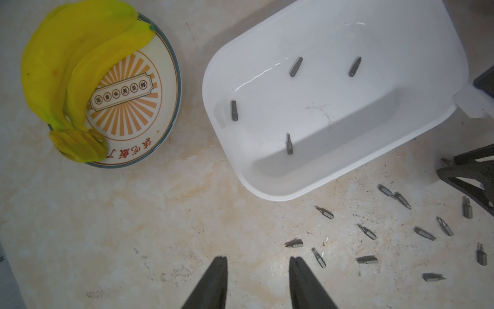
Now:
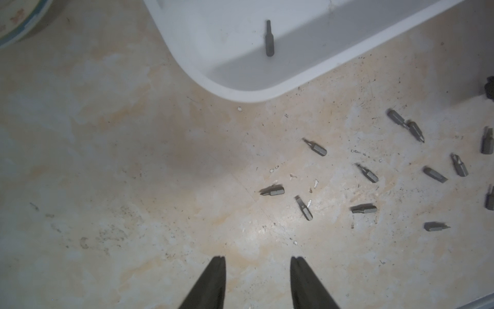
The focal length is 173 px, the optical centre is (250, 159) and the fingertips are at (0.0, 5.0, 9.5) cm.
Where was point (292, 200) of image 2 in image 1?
[309, 251]
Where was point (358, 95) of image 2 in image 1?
[354, 175]
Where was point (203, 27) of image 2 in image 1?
[247, 139]
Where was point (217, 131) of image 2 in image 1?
[255, 201]
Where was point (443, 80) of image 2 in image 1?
[420, 163]
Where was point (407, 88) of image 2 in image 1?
[392, 169]
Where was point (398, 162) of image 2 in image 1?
[392, 223]
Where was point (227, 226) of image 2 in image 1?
[261, 269]
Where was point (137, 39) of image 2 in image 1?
[207, 146]
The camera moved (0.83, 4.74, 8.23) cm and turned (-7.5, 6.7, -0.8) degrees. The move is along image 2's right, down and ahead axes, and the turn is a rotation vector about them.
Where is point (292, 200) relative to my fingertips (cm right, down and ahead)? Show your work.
In image 1: (309, 251)
Lens distortion: small, but non-square pixels can throw off triangulation
Depth ≈ 17.7 cm
Right of the camera ≈ 4.3 cm
Down from the camera ≈ 3.9 cm
Offset = (right, down, depth) - fingertips = (4.3, 3.9, 17.7) - (0.0, 5.0, 9.5) = (4.3, -1.1, 8.2) cm
Is that point where the fingertips would close? no
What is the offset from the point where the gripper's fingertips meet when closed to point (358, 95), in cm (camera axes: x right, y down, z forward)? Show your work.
In image 1: (354, 175)
Lens distortion: small, but non-square pixels can throw off triangulation
Depth ≈ 16.4 cm
Right of the camera ≈ 10.2 cm
Down from the camera ≈ -5.7 cm
Offset = (right, down, depth) - fingertips = (10.2, -5.7, 16.4) - (0.0, 5.0, 9.5) = (10.2, -10.7, 6.9) cm
Is that point where the fingertips would close? no
